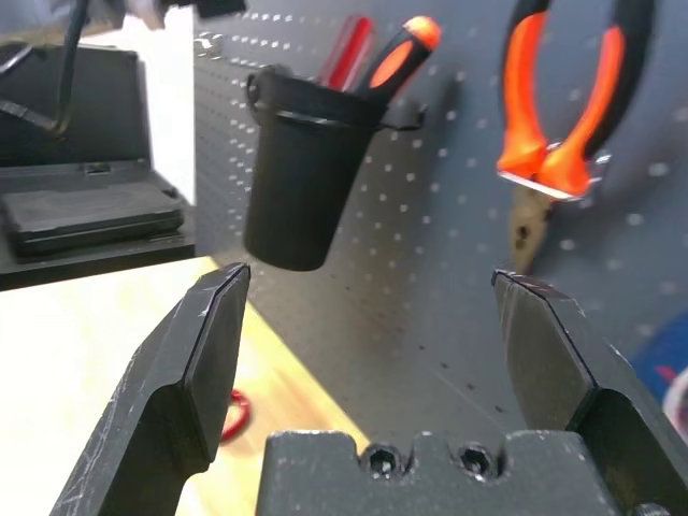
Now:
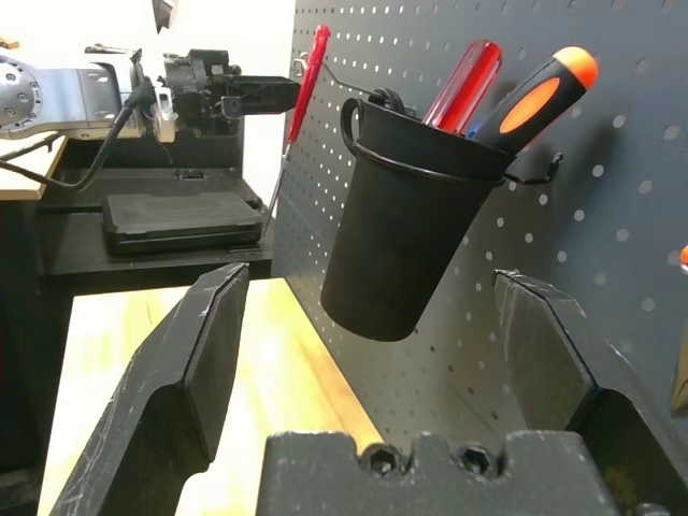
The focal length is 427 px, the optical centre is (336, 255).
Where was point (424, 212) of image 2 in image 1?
[319, 156]
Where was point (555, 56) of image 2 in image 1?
[406, 24]
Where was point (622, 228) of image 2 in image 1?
[472, 158]
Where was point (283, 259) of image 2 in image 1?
[206, 238]
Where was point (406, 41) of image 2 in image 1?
[297, 18]
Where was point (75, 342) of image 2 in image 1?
out of view
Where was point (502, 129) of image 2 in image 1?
[372, 84]
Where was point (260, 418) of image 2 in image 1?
hidden
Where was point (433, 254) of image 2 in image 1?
[332, 191]
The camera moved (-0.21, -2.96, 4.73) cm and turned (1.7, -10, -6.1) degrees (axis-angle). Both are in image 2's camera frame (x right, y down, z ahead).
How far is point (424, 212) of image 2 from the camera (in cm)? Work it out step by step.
In image 1: (319, 156)
Lens distortion: small
Without the rotation = (319, 156) rotated by (-1.7, 10, 6.1) degrees = (404, 171)
Shift in y = 171 - 212 = -41 px
Pixels from centre = 171 - 255 = -84 px
Depth = (focal length * move down - pixels from centre * move ahead) / shift = (427 * (-2.96) - (-84) * 4.73) / (-41) = (-1263.92 - (-397.32)) / (-41) = -866.6 / (-41) = 21.1 cm
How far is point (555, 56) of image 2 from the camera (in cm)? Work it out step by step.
In image 1: (406, 24)
Lens distortion: small
Without the rotation = (406, 24) rotated by (-1.7, 10, 6.1) degrees = (509, 42)
Shift in x = 509 - 555 = -46 px
Pixels from centre = 509 - 336 = 173 px
Depth = (focal length * move right - pixels from centre * move ahead) / shift = (427 * (-0.21) - 173 * 4.73) / (-46) = (-89.67 - 818.29) / (-46) = -907.96 / (-46) = 19.7 cm
